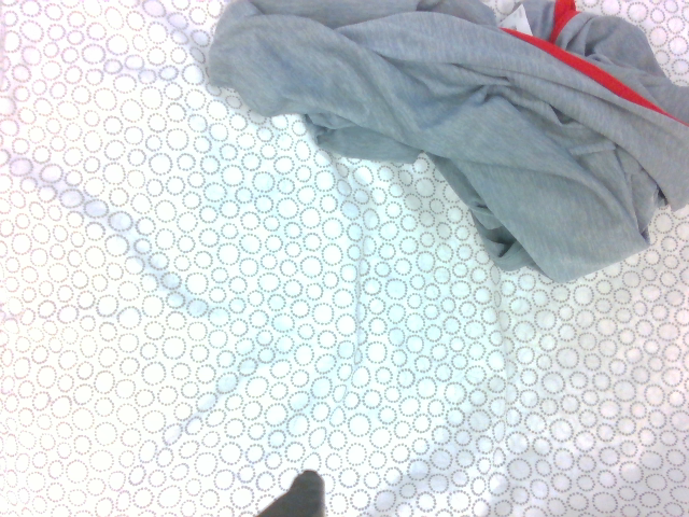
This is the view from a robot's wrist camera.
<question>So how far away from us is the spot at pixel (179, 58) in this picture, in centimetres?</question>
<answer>50.0 centimetres or so.</answer>
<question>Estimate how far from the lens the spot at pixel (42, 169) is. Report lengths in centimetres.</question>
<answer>Approximately 49.8 centimetres.</answer>
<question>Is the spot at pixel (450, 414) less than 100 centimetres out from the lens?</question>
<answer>Yes</answer>
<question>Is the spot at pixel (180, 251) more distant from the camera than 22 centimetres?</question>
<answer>Yes</answer>
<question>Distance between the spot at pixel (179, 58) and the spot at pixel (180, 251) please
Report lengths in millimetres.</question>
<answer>Just about 147 millimetres.</answer>
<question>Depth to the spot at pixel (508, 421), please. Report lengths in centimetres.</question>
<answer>Close to 50.0 centimetres.</answer>
